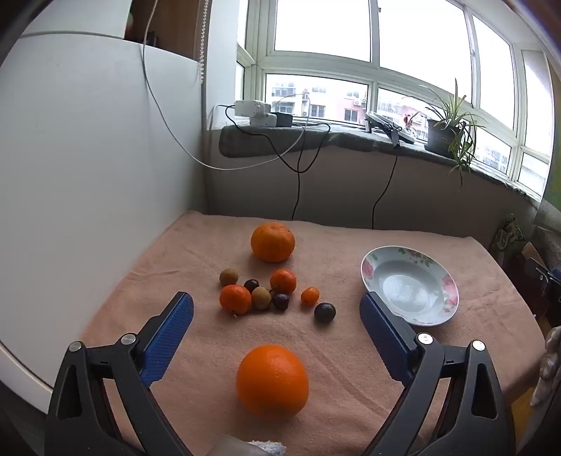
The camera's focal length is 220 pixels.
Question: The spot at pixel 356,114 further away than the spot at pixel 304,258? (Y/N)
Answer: Y.

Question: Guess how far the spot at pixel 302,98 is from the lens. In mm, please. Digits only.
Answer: 1118

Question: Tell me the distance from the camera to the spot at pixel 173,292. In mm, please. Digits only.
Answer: 282

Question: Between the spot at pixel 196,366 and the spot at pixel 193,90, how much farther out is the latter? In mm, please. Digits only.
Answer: 228

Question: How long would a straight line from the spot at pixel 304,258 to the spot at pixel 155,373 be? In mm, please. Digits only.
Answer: 319

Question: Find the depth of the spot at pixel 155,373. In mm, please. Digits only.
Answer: 62

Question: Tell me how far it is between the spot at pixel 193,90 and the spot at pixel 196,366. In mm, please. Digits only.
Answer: 558

